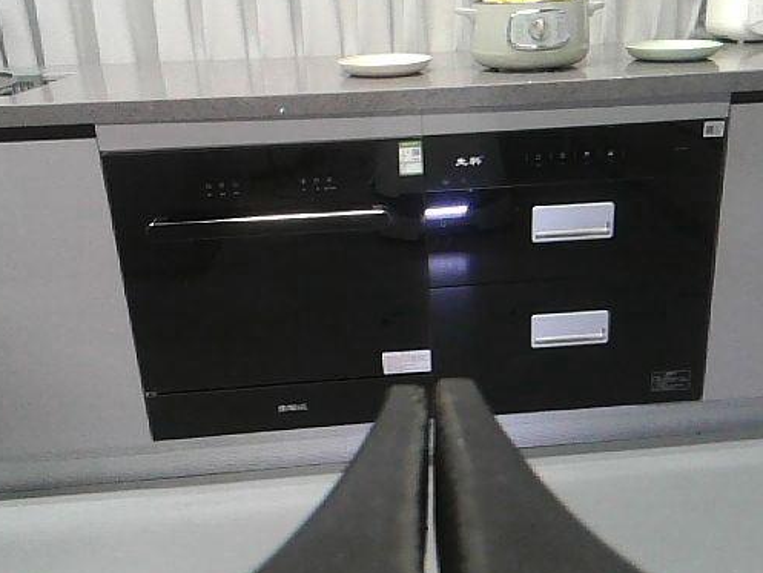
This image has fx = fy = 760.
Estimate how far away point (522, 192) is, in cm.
149.6
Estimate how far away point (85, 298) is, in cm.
148.3
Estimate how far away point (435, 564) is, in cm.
10.8
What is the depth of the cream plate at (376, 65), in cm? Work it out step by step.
Actual size ≈ 17.5 cm
Opposite edges: (341, 65), (426, 65)
Size in the image = 426 − 341 = 85 px
Distance from the camera = focal length × actual size / size in the image = 760 × 17.5 / 85 = 156.5 cm
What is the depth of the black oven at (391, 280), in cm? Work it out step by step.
Actual size ≈ 117.6 cm
Opposite edges: (127, 295), (711, 264)
Size in the image = √((711 − 127)² + (295 − 264)²) = 585 px
Distance from the camera = focal length × actual size / size in the image = 760 × 117.6 / 585 = 152.8 cm
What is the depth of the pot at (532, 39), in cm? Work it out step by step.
Actual size ≈ 12.4 cm
Opposite edges: (530, 1), (534, 67)
Size in the image = √((534 − 530)² + (67 − 1)²) = 66 px
Distance from the camera = focal length × actual size / size in the image = 760 × 12.4 / 66 = 142.8 cm
